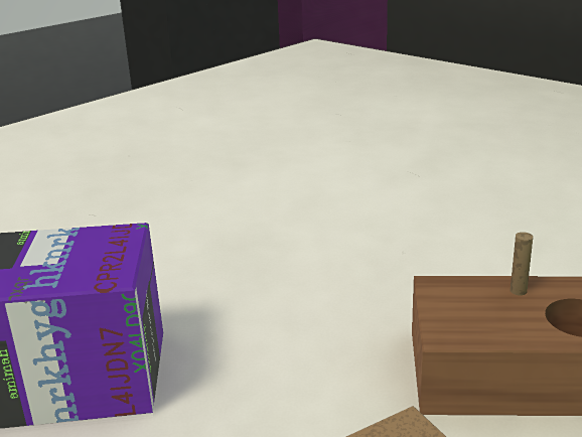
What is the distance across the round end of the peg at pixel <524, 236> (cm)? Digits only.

0.6

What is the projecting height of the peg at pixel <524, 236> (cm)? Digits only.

2.2

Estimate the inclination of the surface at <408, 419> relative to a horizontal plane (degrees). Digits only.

0

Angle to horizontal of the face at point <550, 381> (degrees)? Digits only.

90

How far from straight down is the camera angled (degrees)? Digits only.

64

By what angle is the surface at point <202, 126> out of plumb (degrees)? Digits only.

90

